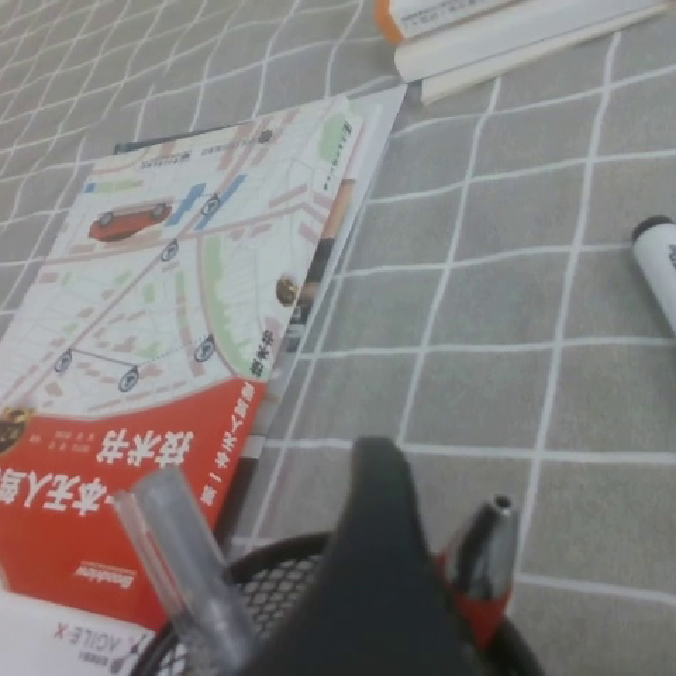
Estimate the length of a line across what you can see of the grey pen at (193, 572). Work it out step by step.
True span ≈ 1.4 cm
Opposite edges: (156, 591), (223, 558)
Span in the image = sqrt((223 - 156)^2 + (591 - 558)^2) = 75 px
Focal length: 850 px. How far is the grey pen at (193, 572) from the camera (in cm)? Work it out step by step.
Depth = focal length * true span / span in the image = 850 * 1.4 / 75 = 15.9 cm
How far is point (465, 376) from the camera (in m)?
0.29
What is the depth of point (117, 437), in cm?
34.4
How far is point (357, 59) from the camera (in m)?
0.43
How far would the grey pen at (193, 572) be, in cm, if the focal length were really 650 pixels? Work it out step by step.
Depth = focal length * true span / span in the image = 650 * 1.4 / 75 = 12.1 cm
